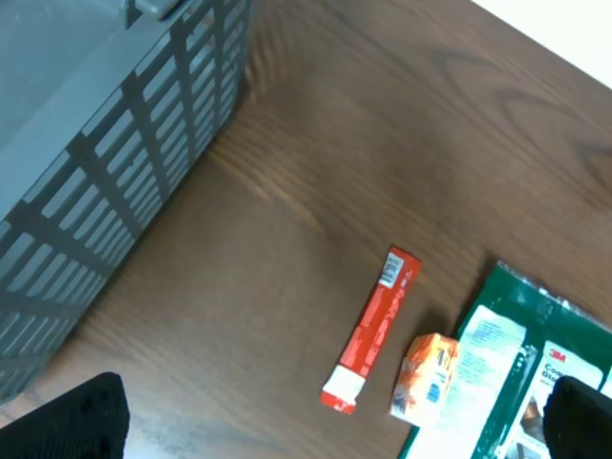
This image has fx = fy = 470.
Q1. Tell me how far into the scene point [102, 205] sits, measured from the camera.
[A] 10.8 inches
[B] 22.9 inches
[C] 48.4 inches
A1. [A]

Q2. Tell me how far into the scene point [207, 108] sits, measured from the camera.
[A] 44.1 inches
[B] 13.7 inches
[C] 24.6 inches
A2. [B]

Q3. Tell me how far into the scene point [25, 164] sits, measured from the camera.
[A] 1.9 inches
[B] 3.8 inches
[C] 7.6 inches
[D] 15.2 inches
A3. [C]

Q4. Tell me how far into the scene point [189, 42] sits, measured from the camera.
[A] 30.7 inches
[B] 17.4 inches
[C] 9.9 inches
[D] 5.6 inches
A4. [C]

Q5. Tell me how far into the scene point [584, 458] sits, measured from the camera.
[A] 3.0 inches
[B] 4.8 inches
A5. [A]

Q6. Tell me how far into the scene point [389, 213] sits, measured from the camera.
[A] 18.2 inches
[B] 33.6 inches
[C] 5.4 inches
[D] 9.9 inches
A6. [A]

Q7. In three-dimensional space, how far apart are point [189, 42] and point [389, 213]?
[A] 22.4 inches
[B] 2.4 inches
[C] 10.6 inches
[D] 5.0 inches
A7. [C]

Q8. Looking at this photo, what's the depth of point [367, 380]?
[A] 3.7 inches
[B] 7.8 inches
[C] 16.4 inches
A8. [C]

